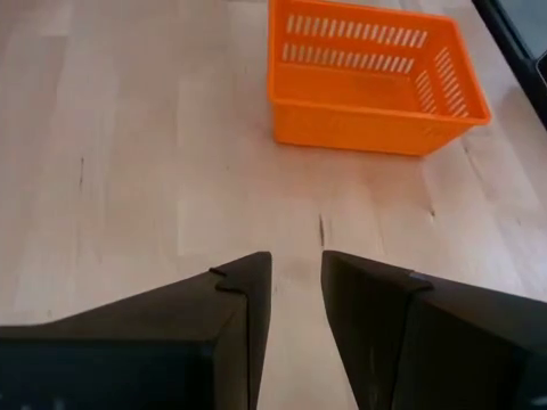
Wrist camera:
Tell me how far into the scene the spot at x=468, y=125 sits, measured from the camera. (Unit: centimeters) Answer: About 26.4 centimeters.
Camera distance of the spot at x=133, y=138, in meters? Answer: About 0.273 meters.
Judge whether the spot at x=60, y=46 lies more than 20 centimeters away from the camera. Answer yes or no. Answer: Yes.
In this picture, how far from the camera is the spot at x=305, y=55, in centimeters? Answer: About 33.2 centimeters.
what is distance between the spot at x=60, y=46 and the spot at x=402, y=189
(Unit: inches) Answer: About 12.2 inches.
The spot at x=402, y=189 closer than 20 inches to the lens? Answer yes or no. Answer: Yes.
